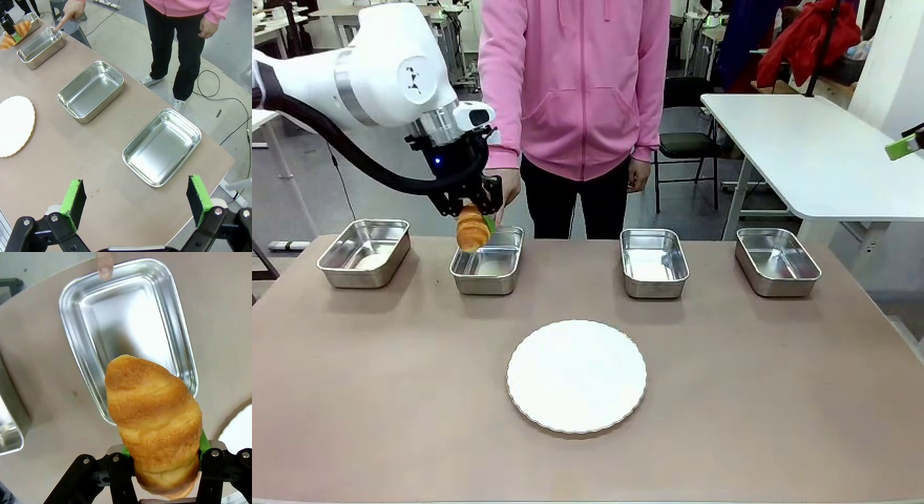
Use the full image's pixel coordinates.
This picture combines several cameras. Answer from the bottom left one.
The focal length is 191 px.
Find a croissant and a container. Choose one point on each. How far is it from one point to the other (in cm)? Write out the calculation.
Croissant: at (155, 425), depth: about 10.0 cm
Container: at (127, 320), depth: about 24.5 cm
Offset across the image: about 11.1 cm
Depth offset = 24.5 - 10.0 = 14.5 cm
Total distance = sqrt(offset across the image^2 + depth offset^2) = sqrt(11.1^2 + 14.5^2) = 18.3 cm
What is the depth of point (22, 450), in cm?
28.9
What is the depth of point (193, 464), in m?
0.108
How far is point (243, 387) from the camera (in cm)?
31.5
